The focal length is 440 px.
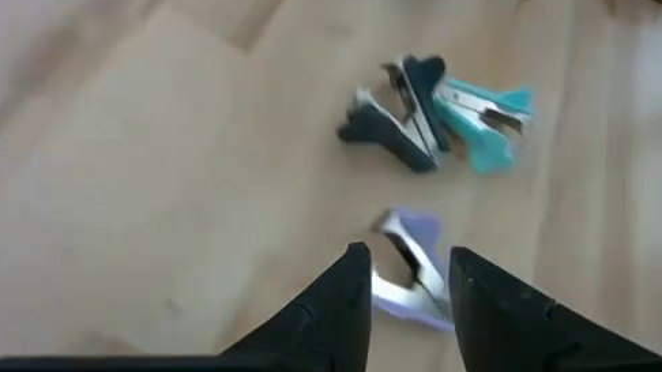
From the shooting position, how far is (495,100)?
0.235 meters

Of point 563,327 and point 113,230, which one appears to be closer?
point 563,327

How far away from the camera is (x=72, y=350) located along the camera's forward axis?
6.02 inches

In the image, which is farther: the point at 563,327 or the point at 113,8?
the point at 113,8

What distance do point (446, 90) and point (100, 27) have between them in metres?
0.167

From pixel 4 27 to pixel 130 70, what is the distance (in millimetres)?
46

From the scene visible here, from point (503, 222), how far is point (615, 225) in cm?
9.3

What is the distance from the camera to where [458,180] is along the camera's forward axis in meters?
0.232

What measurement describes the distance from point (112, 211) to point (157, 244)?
2.1cm

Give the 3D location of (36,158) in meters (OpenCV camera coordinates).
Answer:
(-0.108, -0.010, 0.172)

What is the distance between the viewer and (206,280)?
0.175m

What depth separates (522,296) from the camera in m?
0.074

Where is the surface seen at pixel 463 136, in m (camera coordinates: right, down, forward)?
(0.072, -0.027, 0.235)

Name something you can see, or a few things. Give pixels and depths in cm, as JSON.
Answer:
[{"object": "lilac staple remover", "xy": [406, 263], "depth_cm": 20.4}]

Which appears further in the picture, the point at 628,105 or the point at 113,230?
the point at 628,105

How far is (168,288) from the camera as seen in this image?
0.170 m

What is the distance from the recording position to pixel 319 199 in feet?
0.663

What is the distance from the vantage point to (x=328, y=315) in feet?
0.229
